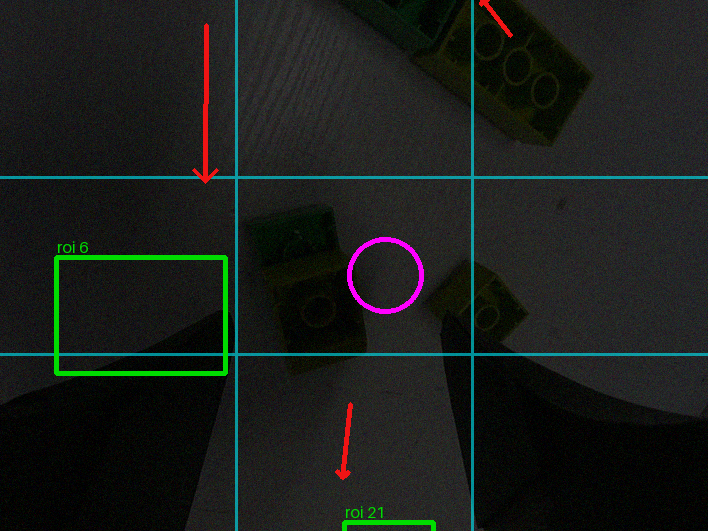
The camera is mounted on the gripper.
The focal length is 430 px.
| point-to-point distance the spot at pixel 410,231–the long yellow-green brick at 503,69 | 7 centimetres. |
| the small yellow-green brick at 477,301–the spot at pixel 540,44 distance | 11 centimetres. |
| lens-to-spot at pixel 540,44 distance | 16 centimetres. |
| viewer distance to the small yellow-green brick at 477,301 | 20 centimetres. |
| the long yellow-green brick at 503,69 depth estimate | 16 centimetres. |
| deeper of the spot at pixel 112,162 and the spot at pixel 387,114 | The spot at pixel 387,114. |
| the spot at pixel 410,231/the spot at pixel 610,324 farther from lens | The spot at pixel 610,324. |
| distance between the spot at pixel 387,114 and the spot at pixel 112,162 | 10 centimetres. |
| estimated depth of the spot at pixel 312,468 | 22 centimetres. |
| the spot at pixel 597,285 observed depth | 24 centimetres. |
